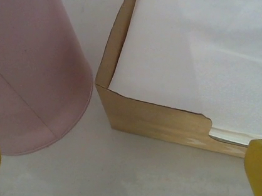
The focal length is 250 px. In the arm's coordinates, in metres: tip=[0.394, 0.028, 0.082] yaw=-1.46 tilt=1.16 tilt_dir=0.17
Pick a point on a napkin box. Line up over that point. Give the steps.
Napkin box: pixel (170, 115)
Going straight down, the gripper lands at: (136, 191)
Offset right in the image ≈ 0.021 m
Offset up in the image ≈ 0.025 m
Image right, in the arm's axes = (cos(yaw), sin(yaw)) = (cos(-1.46), sin(-1.46)) = (0.111, -0.994)
Image up, in the arm's axes = (-sin(yaw), cos(yaw)) = (0.994, 0.111)
Move = offset right * image right + offset up * image up = 0.021 * (0.111, -0.994) + 0.025 * (0.994, 0.111) = (0.027, -0.018) m
New position = tip + move = (0.394, 0.028) + (0.027, -0.018) = (0.421, 0.010) m
Length of the move = sqrt(0.027^2 + (-0.018)^2) = 0.032 m
Lined up before moving (within 0.02 m)? 0.032 >= 0.02, so no
